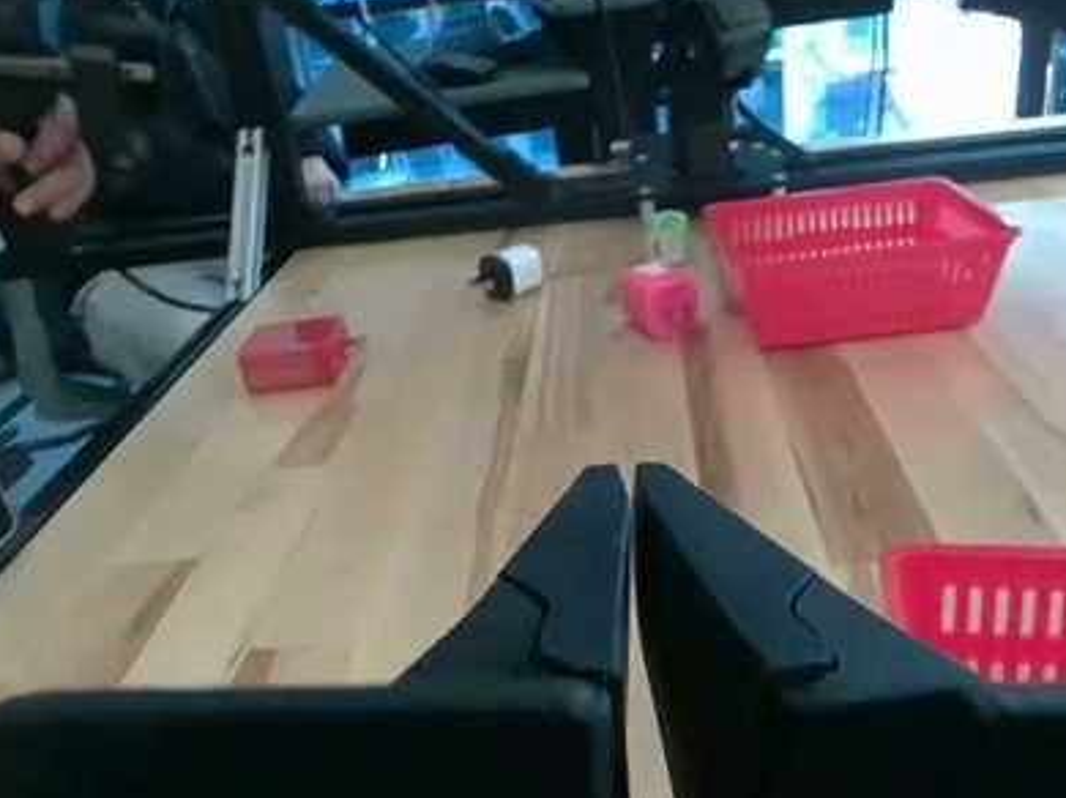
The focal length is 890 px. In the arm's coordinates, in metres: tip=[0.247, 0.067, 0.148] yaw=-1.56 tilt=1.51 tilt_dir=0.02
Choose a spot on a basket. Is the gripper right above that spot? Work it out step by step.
Basket: at (865, 260)
Where the gripper would land: below the image
Offset right in the image ~ 0.136 m
Offset up in the image ~ 0.356 m
Image right, in the arm's axes = (cos(yaw), sin(yaw)) = (cos(-1.56), sin(-1.56)) = (0.011, -1.000)
Image up, in the arm's axes = (-sin(yaw), cos(yaw)) = (1.000, 0.011)
Move = offset right * image right + offset up * image up = 0.136 * (0.011, -1.000) + 0.356 * (1.000, 0.011) = (0.357, -0.132) m
Target = tip + move = (0.247, 0.067) + (0.357, -0.132) = (0.604, -0.065) m
Length of the move = sqrt(0.357**2 + (-0.132)**2) = 0.381 m
Lined up (within 0.02 m)? 0.381 >= 0.02, so no
